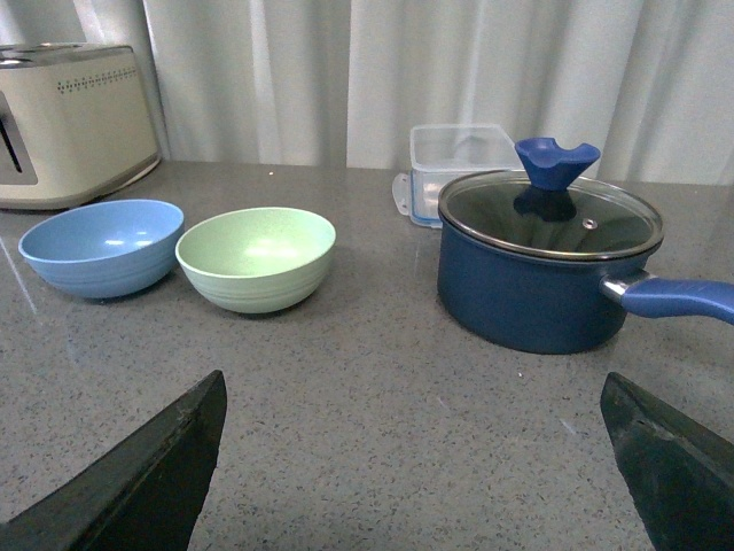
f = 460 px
Q: what is distance between the dark navy pot at column 547, row 268 and the point at column 377, row 150
A: About 487 mm, straight-line.
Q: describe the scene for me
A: A speckled grey countertop stands in front of a white curtain, with two bowls and a cream appliance on the left and a lidded navy pot on the right. A clear plastic container sits behind the pot. Two dark gripper fingers come in from the lower corners, and the counter between them is empty.
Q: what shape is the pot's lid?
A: It's round and slightly domed.
Q: For this image, is the point at column 531, row 490 less than 400 mm away from the camera?
A: yes
Q: What distance separates the blue bowl at column 101, row 246 from the camera?
A: 455 mm.
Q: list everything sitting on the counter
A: A cream toaster-like appliance, a blue bowl, a pale green bowl, a clear plastic container and a navy pot with a glass lid.
Q: Which has more distance from the camera: the dark navy pot at column 547, row 268 or the green bowl at column 258, row 258?
A: Looks like the green bowl.
